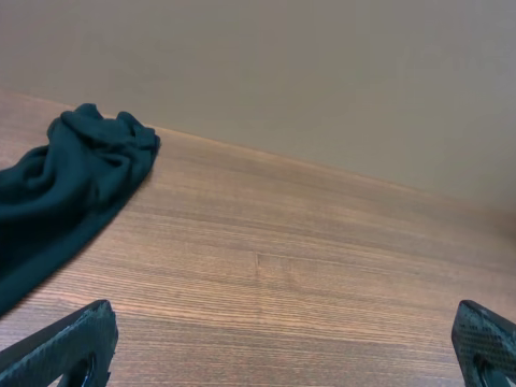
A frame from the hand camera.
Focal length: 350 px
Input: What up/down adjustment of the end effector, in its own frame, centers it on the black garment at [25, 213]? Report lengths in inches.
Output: 2.5in down.
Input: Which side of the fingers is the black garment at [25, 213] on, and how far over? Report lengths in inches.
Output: 8.2in left.
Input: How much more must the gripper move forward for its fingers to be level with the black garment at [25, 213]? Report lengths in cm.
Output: 16.9cm.
